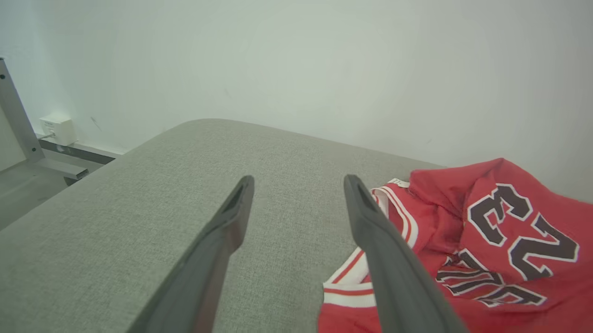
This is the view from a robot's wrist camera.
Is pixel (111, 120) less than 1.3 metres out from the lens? Yep
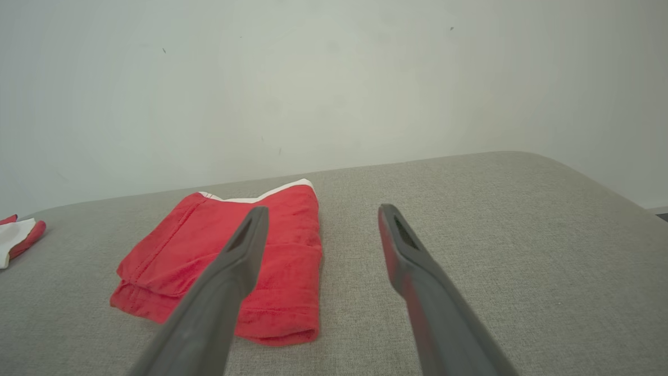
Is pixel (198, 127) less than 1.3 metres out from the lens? Yep
